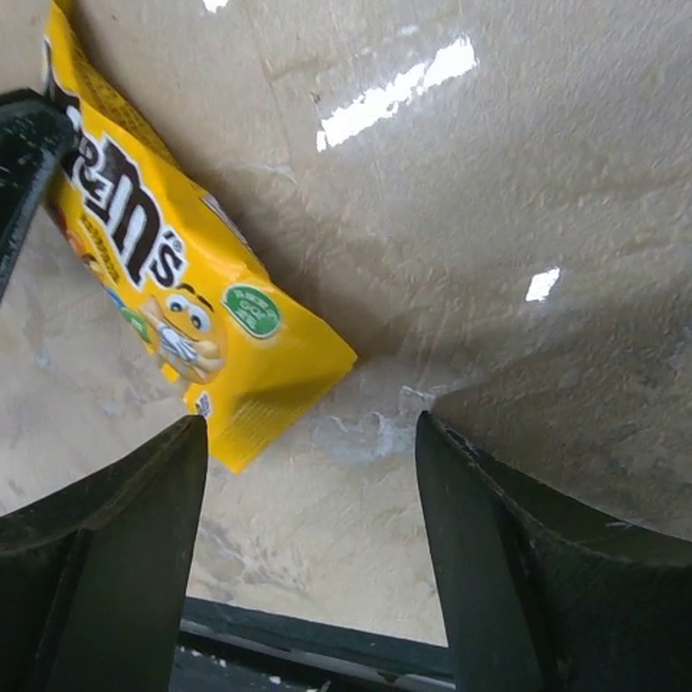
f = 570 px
How far forward until the jaws are level with the yellow packet? Approx. 0.013 metres
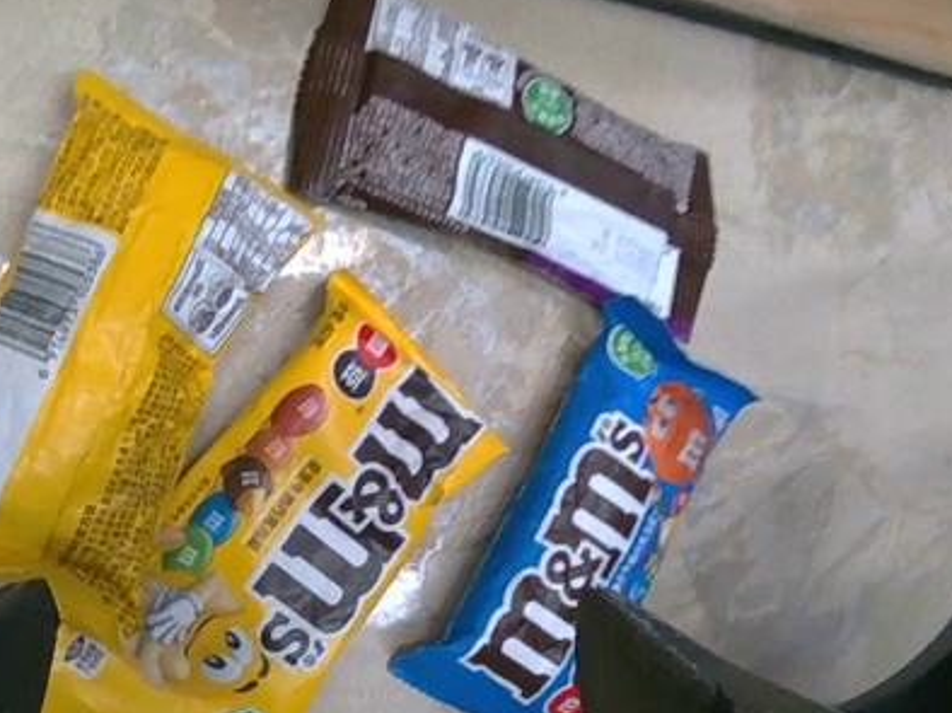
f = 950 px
How far forward until the jaws are level with the blue packet near (x=641, y=421)? Approx. 0.105 metres
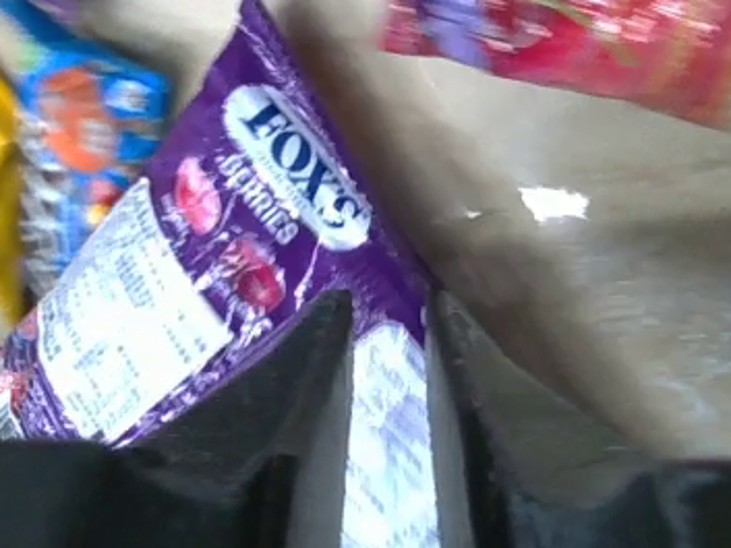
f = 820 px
How far forward until the jaws are level with the purple candy bag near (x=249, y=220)? Approx. 0.031 metres
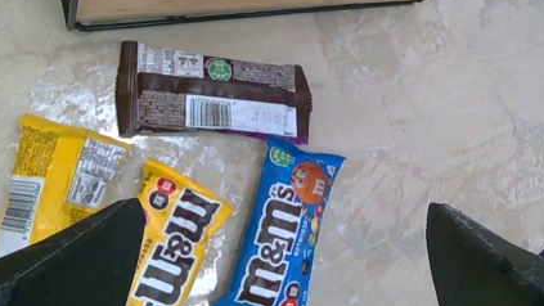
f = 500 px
How far forward until the jaws are level with the brown packet near (x=171, y=90)? Approx. 0.159 metres
